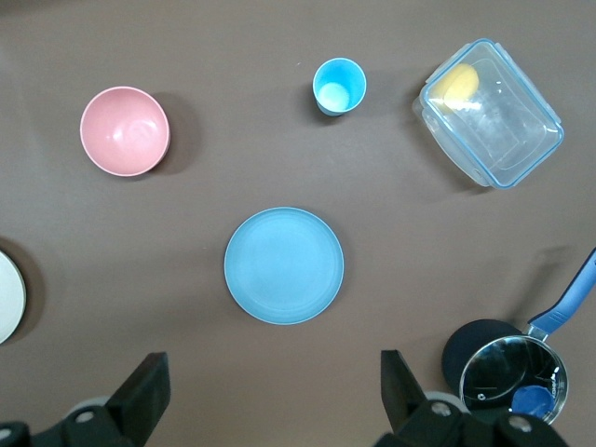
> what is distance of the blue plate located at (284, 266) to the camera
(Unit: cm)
62.3 cm
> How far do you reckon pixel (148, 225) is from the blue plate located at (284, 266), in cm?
24.4 cm
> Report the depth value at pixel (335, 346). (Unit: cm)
64.0 cm
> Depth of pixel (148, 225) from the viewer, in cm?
61.8 cm
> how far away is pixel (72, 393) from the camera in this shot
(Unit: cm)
64.3 cm
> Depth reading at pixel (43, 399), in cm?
64.3 cm
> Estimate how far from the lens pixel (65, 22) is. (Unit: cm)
58.5 cm
